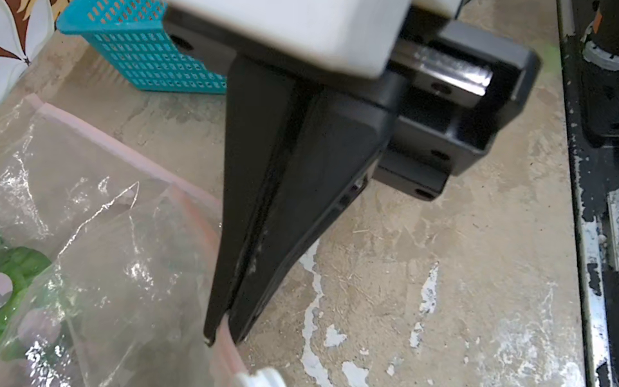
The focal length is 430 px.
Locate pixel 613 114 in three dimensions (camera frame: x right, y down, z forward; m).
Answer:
(0.236, -0.055, 0.377)

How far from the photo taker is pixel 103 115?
1.741ft

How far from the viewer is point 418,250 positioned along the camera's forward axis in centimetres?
34.1

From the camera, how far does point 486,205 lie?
356 millimetres

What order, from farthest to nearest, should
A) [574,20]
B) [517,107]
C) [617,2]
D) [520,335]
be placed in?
[574,20]
[617,2]
[520,335]
[517,107]

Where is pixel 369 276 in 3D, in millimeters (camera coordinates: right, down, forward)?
(44, 61, 335)

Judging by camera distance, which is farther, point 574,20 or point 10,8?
point 10,8

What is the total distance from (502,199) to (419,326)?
121mm

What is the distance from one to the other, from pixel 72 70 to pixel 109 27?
0.729 ft

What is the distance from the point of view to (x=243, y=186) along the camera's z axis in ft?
0.410

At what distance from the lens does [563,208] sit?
0.343 metres

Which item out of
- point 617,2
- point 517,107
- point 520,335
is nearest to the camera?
point 517,107

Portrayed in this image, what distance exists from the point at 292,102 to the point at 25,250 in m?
0.295

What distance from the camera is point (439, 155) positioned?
148 mm

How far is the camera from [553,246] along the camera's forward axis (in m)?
0.325

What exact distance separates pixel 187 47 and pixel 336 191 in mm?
63

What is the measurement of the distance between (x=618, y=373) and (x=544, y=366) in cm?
3.8

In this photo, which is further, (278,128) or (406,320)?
(406,320)

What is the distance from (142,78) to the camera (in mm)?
514

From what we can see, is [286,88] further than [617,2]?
No

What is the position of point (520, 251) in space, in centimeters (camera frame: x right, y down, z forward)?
(15.0, 4.1, 32.7)

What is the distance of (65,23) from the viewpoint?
1.503 feet

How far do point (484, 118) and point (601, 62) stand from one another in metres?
0.344
